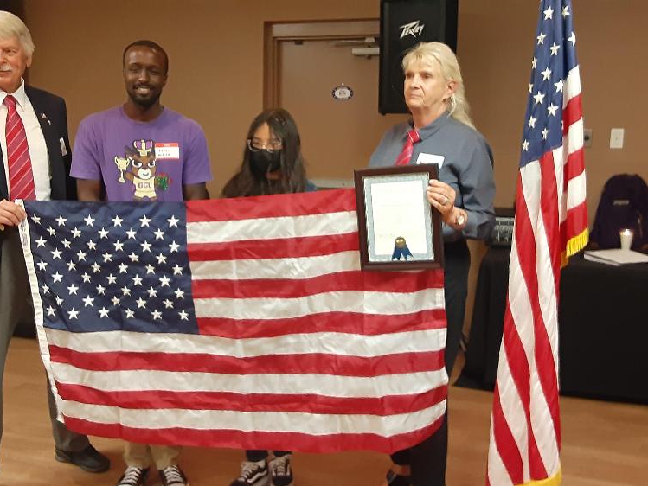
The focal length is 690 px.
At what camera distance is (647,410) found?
11.5 ft

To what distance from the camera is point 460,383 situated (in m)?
3.79

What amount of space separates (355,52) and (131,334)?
302 cm

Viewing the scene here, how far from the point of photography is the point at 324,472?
9.04ft

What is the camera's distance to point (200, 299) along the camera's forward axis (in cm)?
222

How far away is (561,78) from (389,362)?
983mm

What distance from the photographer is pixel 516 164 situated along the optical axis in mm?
4395

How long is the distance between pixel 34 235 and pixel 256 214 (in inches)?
30.1

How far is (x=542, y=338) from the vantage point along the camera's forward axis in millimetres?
2020

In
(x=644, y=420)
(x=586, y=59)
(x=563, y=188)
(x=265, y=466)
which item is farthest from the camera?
(x=586, y=59)

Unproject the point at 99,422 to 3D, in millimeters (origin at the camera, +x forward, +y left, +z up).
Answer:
(2307, 759, -606)

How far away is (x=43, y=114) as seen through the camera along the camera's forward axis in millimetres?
2434

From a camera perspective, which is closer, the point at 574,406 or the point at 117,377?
the point at 117,377

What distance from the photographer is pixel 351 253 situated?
2.09 m

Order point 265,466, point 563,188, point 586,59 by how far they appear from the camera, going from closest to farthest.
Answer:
1. point 563,188
2. point 265,466
3. point 586,59

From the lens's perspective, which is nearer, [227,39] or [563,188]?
[563,188]

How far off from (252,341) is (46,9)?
13.7ft

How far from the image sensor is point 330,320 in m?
2.13

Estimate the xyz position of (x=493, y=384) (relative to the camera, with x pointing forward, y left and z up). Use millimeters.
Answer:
(3719, -919, -766)

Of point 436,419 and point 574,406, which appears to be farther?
point 574,406

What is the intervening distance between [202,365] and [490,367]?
77.0 inches

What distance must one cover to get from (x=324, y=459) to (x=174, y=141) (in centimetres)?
145

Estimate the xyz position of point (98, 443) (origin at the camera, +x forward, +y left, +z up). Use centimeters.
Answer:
(297, 98, -87)
